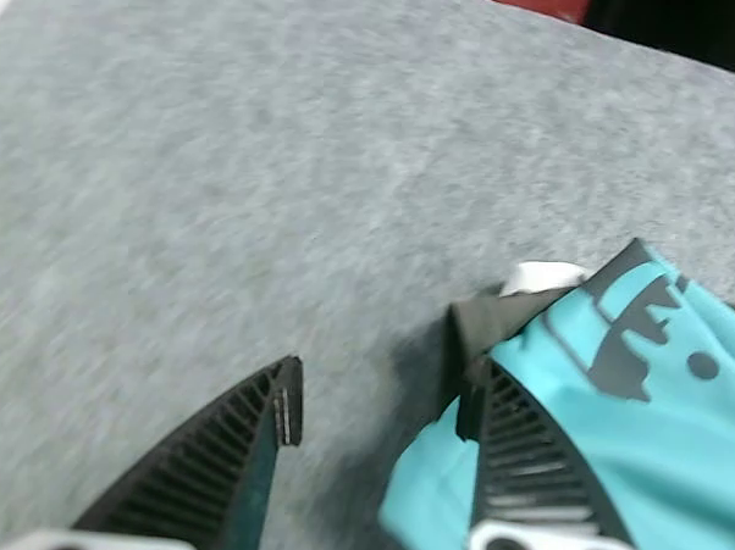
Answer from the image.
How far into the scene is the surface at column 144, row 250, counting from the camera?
Approximately 324 mm.
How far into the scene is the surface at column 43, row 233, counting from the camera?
Approximately 341 mm.
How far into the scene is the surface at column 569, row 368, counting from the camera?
Approximately 206 mm.
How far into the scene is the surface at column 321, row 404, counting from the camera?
Approximately 281 mm.
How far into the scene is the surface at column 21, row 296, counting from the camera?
Approximately 332 mm.
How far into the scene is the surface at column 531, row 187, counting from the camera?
Approximately 291 mm.
